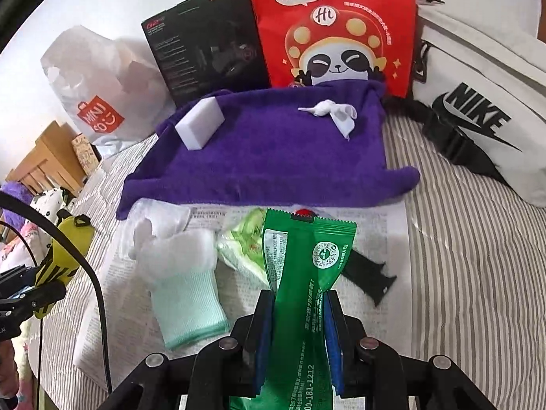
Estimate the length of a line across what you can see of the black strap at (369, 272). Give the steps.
Real size: about 2.8 cm
Opposite edges: (357, 286), (378, 263)
Size in pixels = sqrt((378 - 357)^2 + (286 - 263)^2) = 31 px
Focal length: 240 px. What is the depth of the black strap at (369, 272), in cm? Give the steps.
Depth = focal length * real size / size in pixels = 240 * 2.8 / 31 = 21.7 cm
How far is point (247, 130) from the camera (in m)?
0.34
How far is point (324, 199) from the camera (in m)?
0.24
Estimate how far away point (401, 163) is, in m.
0.27
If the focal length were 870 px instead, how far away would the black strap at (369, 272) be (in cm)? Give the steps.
Depth = focal length * real size / size in pixels = 870 * 2.8 / 31 = 78.6 cm
